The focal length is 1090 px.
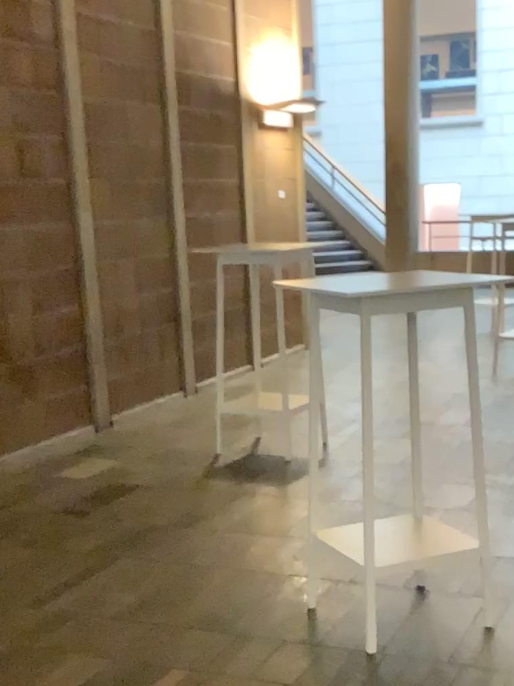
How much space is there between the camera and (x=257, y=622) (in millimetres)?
3741

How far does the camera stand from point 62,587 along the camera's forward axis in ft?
13.7

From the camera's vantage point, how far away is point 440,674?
327 centimetres

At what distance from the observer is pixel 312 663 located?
11.1 feet

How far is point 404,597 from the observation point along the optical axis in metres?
3.85

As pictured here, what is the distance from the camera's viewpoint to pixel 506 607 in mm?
3760

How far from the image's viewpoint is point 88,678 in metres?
3.36
